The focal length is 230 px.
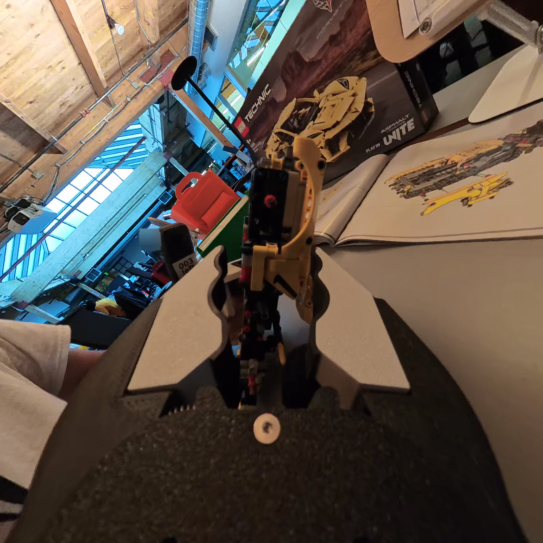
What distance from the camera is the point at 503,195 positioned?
20.5 cm

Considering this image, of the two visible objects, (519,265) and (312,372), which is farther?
(519,265)

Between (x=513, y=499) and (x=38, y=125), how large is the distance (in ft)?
17.076

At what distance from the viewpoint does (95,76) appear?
3.607 meters

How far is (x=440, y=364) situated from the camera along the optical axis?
2.63 inches

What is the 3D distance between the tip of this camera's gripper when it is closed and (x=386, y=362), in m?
0.101

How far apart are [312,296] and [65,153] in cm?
579.0

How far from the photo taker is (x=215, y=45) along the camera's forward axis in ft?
15.815

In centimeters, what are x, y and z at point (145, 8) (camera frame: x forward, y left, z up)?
(350.1, 193.2, 404.4)

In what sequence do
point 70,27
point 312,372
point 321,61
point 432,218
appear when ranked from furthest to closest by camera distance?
point 70,27
point 321,61
point 432,218
point 312,372

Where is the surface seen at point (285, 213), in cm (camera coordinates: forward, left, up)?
(16.0, -1.0, 4.1)

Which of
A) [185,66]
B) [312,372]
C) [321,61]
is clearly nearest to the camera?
[312,372]

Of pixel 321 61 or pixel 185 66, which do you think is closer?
pixel 321 61

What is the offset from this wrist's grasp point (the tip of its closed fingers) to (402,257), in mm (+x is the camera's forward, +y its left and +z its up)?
(94, -142, 0)

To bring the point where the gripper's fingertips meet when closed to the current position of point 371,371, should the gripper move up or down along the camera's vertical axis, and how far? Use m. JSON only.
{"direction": "down", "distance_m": 0.044}

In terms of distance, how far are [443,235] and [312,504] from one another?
25.6 centimetres

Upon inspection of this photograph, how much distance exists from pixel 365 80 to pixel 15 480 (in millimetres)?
653

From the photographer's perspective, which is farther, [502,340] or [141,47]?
[141,47]

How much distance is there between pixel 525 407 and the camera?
120mm

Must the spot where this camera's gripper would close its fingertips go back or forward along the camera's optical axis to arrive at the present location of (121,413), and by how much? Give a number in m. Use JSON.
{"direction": "back", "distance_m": 0.096}

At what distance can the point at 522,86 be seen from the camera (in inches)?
10.93

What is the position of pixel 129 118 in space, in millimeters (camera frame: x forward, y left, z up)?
(4467, 2792, 2992)

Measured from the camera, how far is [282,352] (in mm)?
194

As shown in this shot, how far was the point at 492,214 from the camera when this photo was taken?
0.201 m

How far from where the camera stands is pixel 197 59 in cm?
442.2

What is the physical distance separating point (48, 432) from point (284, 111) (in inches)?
25.13

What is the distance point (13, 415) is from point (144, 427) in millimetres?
344
